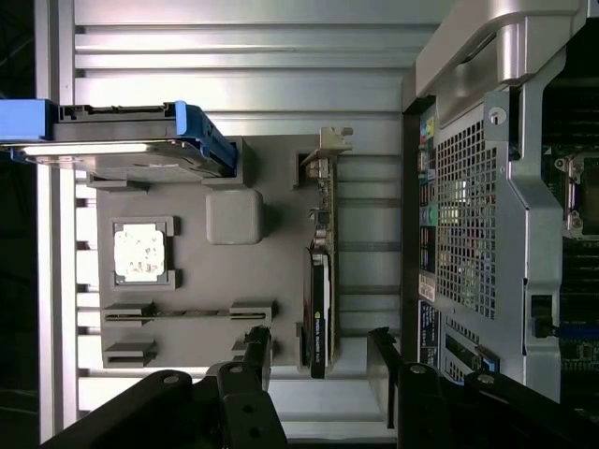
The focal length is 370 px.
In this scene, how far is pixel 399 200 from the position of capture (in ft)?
1.11

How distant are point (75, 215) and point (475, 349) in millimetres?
351

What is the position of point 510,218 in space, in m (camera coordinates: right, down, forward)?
(0.103, -0.005, 0.178)

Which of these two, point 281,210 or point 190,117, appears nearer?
point 190,117

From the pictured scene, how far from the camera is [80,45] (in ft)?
1.12

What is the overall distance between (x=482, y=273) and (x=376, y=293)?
0.461 ft

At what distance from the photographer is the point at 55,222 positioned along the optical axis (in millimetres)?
347

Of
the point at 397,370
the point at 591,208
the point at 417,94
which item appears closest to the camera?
the point at 397,370

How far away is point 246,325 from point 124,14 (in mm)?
311

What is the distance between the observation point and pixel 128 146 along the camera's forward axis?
0.617 ft

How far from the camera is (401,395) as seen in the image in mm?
90

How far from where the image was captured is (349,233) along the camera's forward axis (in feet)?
1.11

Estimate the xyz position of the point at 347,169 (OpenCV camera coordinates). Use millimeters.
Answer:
(45, -54, 338)

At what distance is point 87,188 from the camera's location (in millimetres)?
344

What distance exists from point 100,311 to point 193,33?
0.26 meters

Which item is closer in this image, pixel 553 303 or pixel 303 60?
pixel 553 303

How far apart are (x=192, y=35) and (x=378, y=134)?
19.4 cm

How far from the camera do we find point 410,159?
0.32 m

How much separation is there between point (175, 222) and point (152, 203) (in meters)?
0.03

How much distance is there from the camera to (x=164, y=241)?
32.0 cm

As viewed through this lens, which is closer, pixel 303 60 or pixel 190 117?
pixel 190 117

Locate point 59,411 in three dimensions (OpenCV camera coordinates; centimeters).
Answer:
(-23.2, 17.7, 35.3)

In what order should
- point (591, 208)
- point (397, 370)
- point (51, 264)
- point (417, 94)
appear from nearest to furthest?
point (397, 370) < point (417, 94) < point (591, 208) < point (51, 264)
